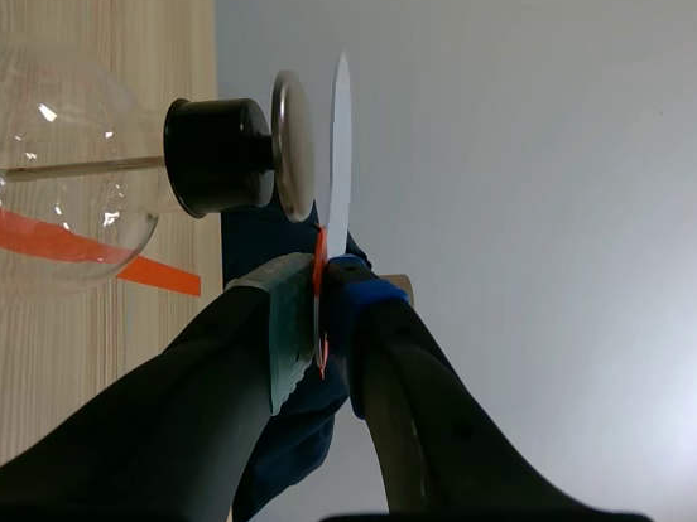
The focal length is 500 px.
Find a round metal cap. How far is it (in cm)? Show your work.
Pixel: (291, 143)
Endpoints: (286, 70), (300, 221)
Size in the image = sqrt((300 - 286)**2 + (221 - 70)**2) = 152 px
Real size ~ 4.7 cm
Depth = focal length * real size / size in the image = 500 * 4.7 / 152 = 15.5 cm
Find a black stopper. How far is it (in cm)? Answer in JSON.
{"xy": [216, 153], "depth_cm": 15.0}
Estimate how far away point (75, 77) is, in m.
0.295
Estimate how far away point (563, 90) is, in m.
0.943
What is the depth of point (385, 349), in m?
0.085
